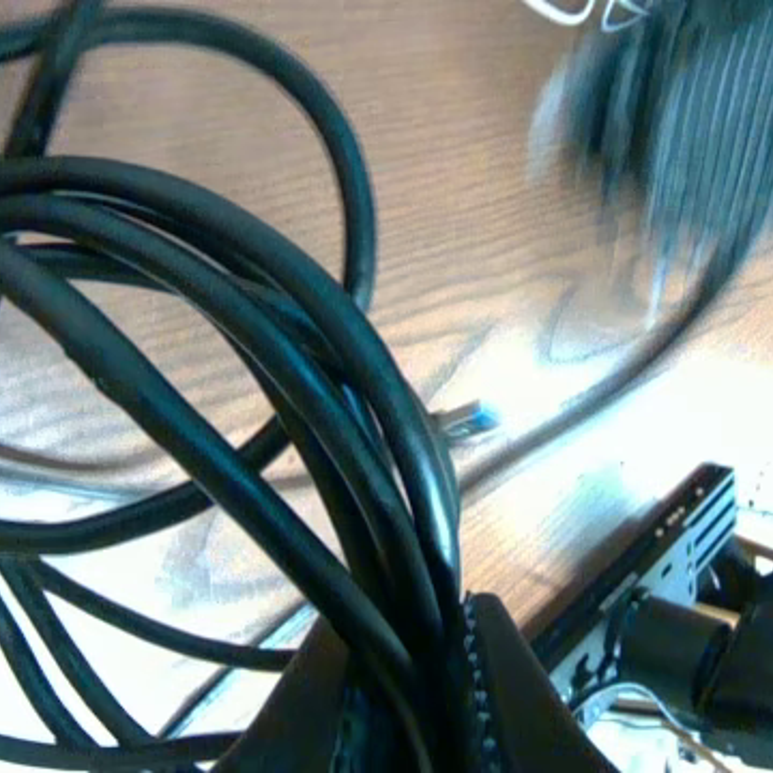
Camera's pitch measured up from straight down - 43 deg
